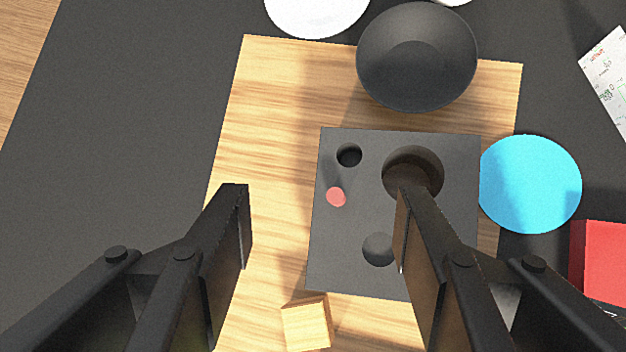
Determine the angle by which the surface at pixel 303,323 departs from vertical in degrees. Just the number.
90
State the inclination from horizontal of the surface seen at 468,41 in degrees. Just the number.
61
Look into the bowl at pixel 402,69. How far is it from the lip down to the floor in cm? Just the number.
3
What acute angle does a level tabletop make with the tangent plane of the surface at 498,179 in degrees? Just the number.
0
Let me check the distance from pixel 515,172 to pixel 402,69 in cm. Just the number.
14
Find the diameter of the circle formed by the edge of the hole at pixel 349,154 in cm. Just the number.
2
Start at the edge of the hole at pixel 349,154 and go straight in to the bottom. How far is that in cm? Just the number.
3
